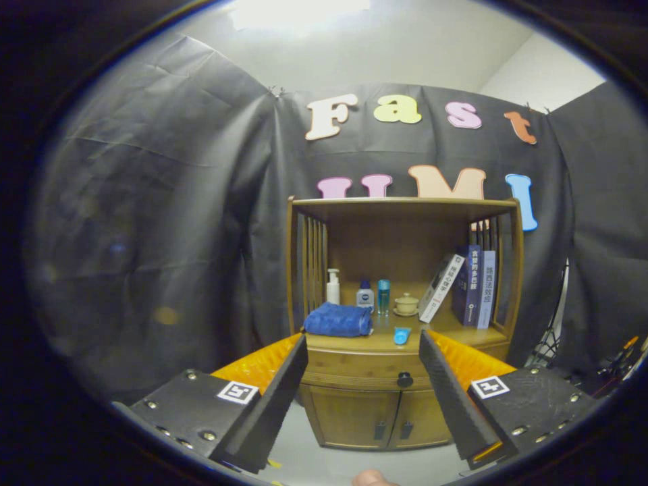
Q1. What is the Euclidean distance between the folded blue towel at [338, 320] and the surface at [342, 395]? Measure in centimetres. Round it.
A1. 24 cm.

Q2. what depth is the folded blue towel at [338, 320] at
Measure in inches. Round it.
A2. 21 in.

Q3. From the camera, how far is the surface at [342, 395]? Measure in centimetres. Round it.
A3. 43 cm.

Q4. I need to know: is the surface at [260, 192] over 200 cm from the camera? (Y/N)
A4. N.

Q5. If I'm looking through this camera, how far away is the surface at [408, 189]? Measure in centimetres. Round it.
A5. 84 cm.

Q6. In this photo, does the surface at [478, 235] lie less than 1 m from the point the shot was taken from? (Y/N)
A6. Y.

